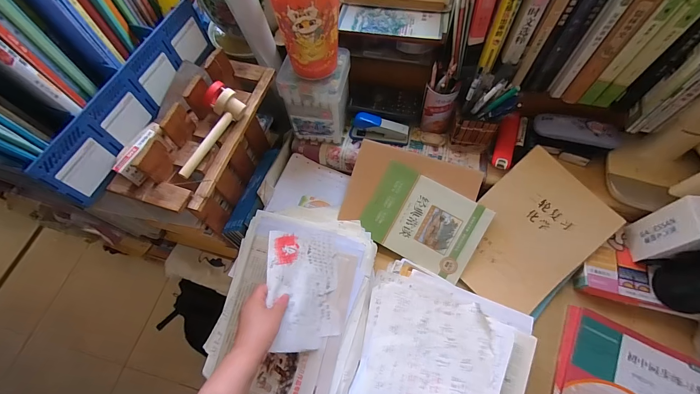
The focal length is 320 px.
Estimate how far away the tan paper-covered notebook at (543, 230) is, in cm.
61.2
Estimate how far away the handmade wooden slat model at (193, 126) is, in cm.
53.5
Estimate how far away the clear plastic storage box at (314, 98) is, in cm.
64.4
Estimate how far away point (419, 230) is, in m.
0.629
